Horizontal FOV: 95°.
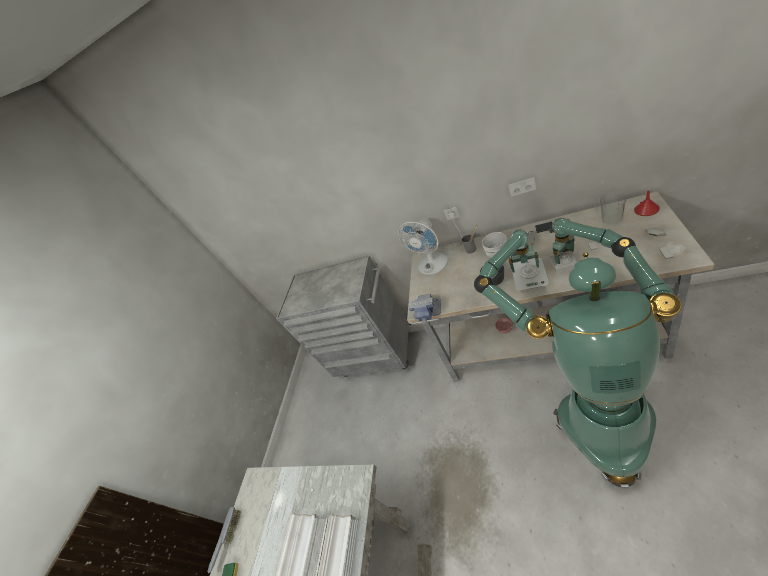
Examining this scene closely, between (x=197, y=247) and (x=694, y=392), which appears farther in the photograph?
(x=197, y=247)

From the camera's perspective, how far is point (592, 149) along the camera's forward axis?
6.251 ft

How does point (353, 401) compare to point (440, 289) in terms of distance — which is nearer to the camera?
point (440, 289)

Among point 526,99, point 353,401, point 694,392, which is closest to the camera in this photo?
point 526,99

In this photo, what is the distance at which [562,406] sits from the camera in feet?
6.736

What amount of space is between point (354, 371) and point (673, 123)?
8.476ft

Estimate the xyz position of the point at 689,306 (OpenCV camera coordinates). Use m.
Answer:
(2.069, 0.125, 2.395)

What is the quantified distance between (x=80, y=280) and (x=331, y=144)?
156.5 centimetres

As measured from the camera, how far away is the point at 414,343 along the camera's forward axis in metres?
3.140

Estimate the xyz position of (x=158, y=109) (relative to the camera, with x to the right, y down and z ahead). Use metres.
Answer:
(-1.277, -1.011, 2.003)

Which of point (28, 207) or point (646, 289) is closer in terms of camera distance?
point (646, 289)

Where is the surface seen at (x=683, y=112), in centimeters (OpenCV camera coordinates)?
(146.7, -85.9, 173.2)

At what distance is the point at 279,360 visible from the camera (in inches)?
128.33

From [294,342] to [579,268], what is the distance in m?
2.747

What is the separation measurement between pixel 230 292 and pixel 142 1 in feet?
6.116

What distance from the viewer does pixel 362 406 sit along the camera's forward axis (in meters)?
2.917

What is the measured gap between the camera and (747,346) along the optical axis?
210.4 centimetres

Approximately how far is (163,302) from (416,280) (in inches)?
66.09

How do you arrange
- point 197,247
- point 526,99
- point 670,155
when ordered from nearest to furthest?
point 526,99 < point 670,155 < point 197,247

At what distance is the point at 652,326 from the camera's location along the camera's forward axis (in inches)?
53.61

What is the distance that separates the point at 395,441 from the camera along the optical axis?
259.7cm

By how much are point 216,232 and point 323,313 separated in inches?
40.71

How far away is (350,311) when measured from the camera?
2.345m
